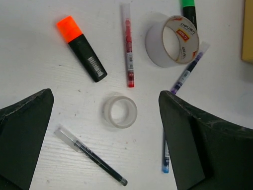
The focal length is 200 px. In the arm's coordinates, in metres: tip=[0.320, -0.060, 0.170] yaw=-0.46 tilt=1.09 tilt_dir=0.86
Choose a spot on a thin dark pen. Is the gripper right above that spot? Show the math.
Thin dark pen: at (91, 154)
Where the gripper would land: (63, 97)
Error right in the image ≈ 0.043 m
Error up in the image ≈ -0.084 m
Image right, in the arm's axes = (cos(yaw), sin(yaw)) = (cos(-0.46), sin(-0.46)) = (0.896, -0.444)
Image up, in the arm's axes = (-sin(yaw), cos(yaw)) = (0.444, 0.896)
Move = error right × image right + error up × image up = 0.043 × (0.896, -0.444) + (-0.084) × (0.444, 0.896) = (0.001, -0.094) m
Target = tip + move = (0.320, -0.060) + (0.001, -0.094) = (0.321, -0.154) m
Length of the move = √(0.001² + (-0.094)²) = 0.094 m
Lined up (within 0.02 m)? 0.094 ≥ 0.02, so no
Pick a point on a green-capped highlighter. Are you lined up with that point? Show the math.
Green-capped highlighter: at (188, 6)
Where the gripper would land: (63, 97)
Error right in the image ≈ 0.227 m
Error up in the image ≈ 0.179 m
Image right, in the arm's axes = (cos(yaw), sin(yaw)) = (cos(-0.46), sin(-0.46)) = (0.896, -0.444)
Image up, in the arm's axes = (-sin(yaw), cos(yaw)) = (0.444, 0.896)
Move = error right × image right + error up × image up = 0.227 × (0.896, -0.444) + 0.179 × (0.444, 0.896) = (0.283, 0.060) m
Target = tip + move = (0.320, -0.060) + (0.283, 0.060) = (0.603, 0.000) m
Length of the move = √(0.283² + 0.060²) = 0.289 m
Lined up (within 0.02 m)? 0.289 ≥ 0.02, so no
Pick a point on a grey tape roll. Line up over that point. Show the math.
Grey tape roll: at (173, 41)
Where the gripper would land: (63, 97)
Error right in the image ≈ 0.201 m
Error up in the image ≈ 0.110 m
Image right, in the arm's axes = (cos(yaw), sin(yaw)) = (cos(-0.46), sin(-0.46)) = (0.896, -0.444)
Image up, in the arm's axes = (-sin(yaw), cos(yaw)) = (0.444, 0.896)
Move = error right × image right + error up × image up = 0.201 × (0.896, -0.444) + 0.110 × (0.444, 0.896) = (0.229, 0.009) m
Target = tip + move = (0.320, -0.060) + (0.229, 0.009) = (0.549, -0.051) m
Length of the move = √(0.229² + 0.009²) = 0.229 m
Lined up to begin with (within 0.02 m)? 0.229 ≥ 0.02, so no
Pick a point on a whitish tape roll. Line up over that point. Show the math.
Whitish tape roll: at (119, 111)
Where the gripper would land: (63, 97)
Error right in the image ≈ 0.088 m
Error up in the image ≈ -0.020 m
Image right, in the arm's axes = (cos(yaw), sin(yaw)) = (cos(-0.46), sin(-0.46)) = (0.896, -0.444)
Image up, in the arm's axes = (-sin(yaw), cos(yaw)) = (0.444, 0.896)
Move = error right × image right + error up × image up = 0.088 × (0.896, -0.444) + (-0.020) × (0.444, 0.896) = (0.070, -0.057) m
Target = tip + move = (0.320, -0.060) + (0.070, -0.057) = (0.390, -0.117) m
Length of the move = √(0.070² + (-0.057)²) = 0.090 m
Lined up to begin with (within 0.02 m)? 0.090 ≥ 0.02, so no
